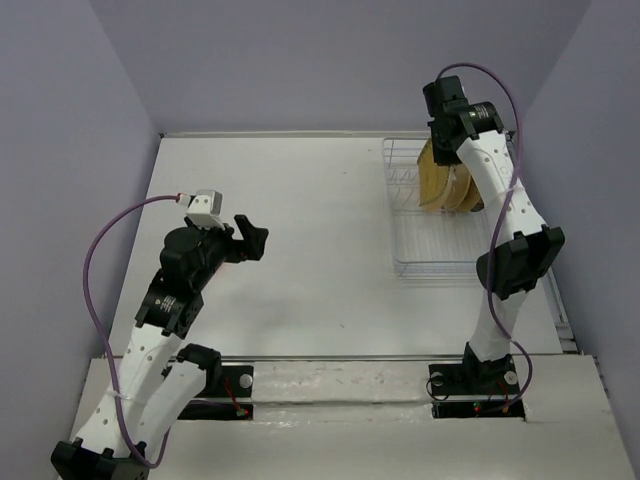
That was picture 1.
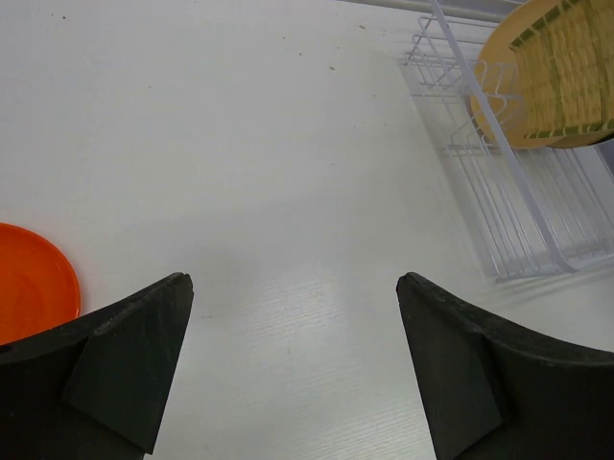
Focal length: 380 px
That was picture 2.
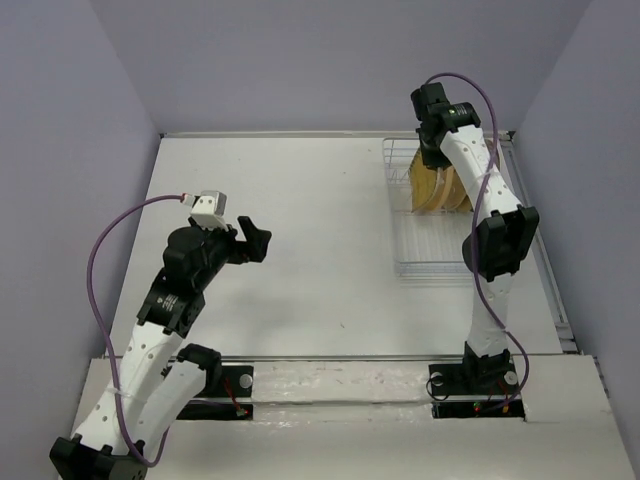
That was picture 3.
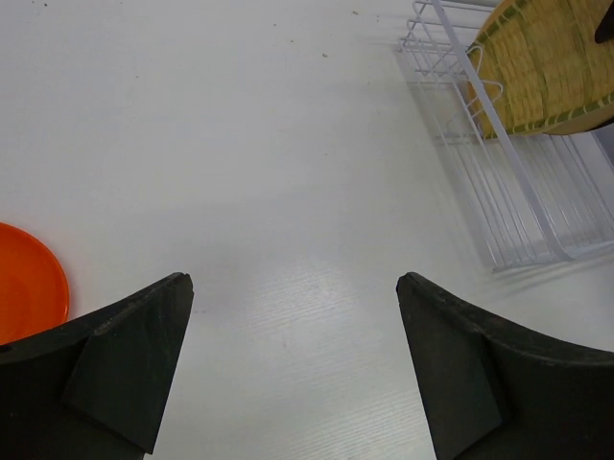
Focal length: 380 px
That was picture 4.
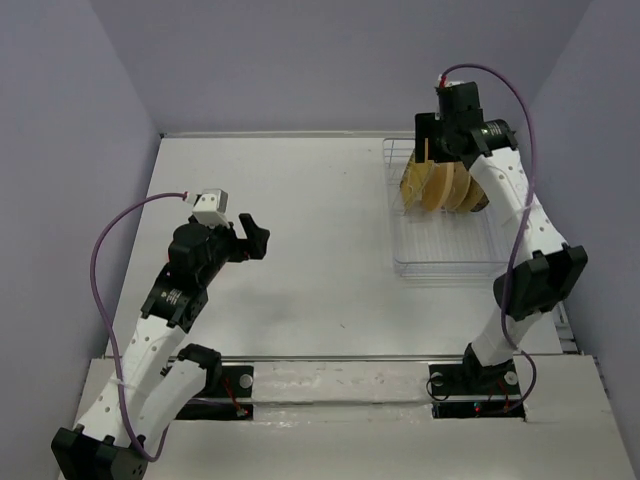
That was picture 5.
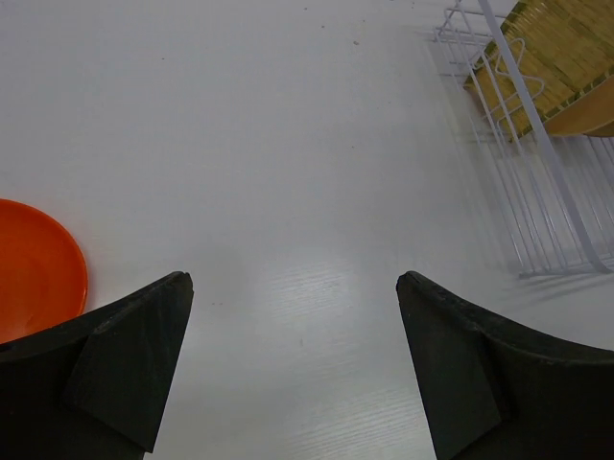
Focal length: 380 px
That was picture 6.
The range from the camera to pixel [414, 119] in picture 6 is 19 in.
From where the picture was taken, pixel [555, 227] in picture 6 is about 20 in away.
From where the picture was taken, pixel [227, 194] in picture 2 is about 16 in away.
